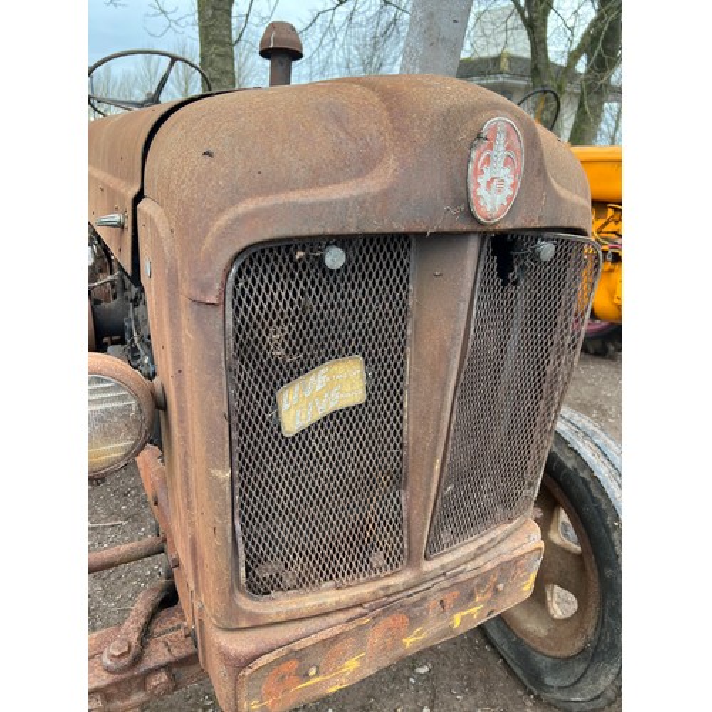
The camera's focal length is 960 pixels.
Along its longest axis, the grille side vent at pixel x=511, y=379 measures 0.6 m.
From where the picture was taken, the grille side vent at pixel x=511, y=379 is about 1.7 m away.
From where the picture was taken, the tractor hood at pixel x=321, y=170 is about 1.3 m away.
